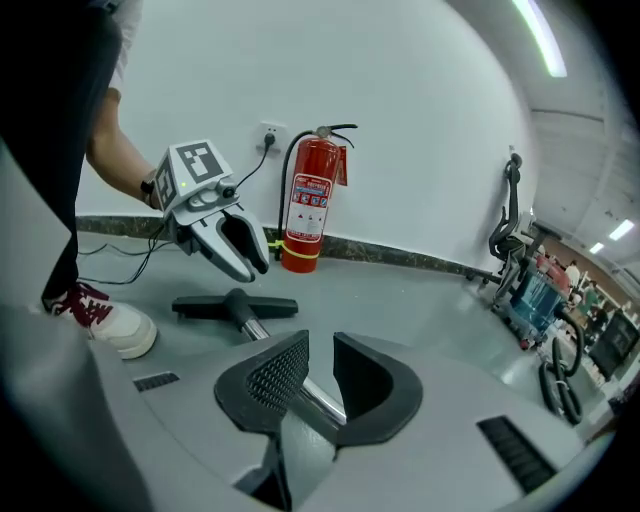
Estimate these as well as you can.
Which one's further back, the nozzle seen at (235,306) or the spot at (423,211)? The spot at (423,211)
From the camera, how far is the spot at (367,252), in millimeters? Approx. 715 mm
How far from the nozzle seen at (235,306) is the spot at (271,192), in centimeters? Approx. 41.2 cm
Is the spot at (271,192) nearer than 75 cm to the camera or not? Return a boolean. True
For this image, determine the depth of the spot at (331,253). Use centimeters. Approx. 67.3 cm
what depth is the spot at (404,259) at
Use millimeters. Approx. 796 mm
